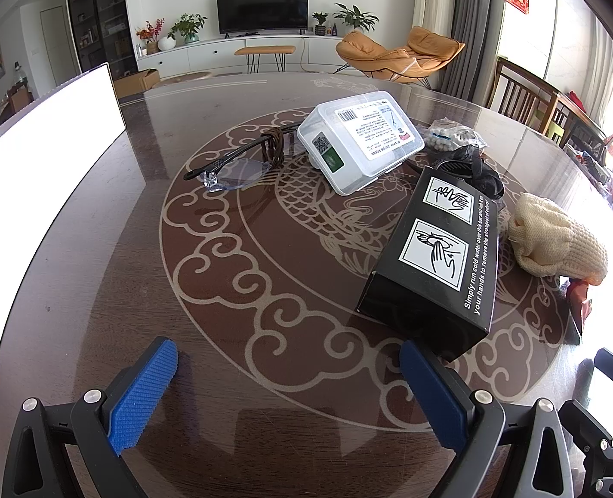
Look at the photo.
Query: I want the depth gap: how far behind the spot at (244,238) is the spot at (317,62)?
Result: approximately 198.0 centimeters
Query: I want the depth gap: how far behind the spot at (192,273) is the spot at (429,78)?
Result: approximately 194.9 centimeters
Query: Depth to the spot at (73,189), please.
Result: approximately 18.2 centimeters
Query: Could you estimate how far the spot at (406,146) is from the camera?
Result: approximately 17.7 centimeters
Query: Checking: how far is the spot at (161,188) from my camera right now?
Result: approximately 18.1 centimeters
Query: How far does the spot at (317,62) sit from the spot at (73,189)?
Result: approximately 265.8 centimeters
